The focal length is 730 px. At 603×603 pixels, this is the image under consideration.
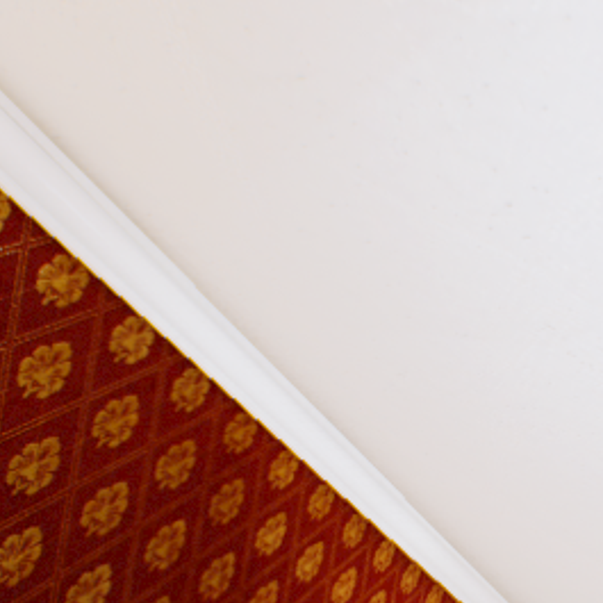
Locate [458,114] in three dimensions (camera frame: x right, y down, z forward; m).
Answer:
(0.37, -0.42, 1.73)

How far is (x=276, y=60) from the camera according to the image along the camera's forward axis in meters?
1.96

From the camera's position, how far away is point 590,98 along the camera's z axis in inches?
58.1

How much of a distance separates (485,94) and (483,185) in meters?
0.27

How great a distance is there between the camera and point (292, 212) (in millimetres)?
2467

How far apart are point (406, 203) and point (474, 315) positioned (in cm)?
47

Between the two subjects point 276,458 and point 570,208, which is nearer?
point 570,208

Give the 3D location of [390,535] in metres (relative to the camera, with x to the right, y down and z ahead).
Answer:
(0.55, 1.47, 4.41)

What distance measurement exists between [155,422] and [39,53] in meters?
1.52

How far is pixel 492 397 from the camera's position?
2698mm

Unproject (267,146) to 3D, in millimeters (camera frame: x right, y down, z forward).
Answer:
(-71, -424, 2264)

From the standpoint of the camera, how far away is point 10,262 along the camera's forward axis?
3.04 m

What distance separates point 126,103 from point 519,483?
2187mm

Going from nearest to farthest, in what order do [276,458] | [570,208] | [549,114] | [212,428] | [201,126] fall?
[549,114] → [570,208] → [201,126] → [212,428] → [276,458]

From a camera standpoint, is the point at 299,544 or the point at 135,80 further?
the point at 299,544

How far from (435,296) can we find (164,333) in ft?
4.77

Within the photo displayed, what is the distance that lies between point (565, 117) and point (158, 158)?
4.94 ft

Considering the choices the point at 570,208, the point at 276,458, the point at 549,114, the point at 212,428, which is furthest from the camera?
the point at 276,458

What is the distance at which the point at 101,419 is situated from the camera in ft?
10.7

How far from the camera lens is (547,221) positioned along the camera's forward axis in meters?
1.81

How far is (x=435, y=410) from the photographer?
121 inches

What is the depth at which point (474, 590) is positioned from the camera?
198 inches

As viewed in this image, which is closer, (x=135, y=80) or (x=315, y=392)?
(x=135, y=80)
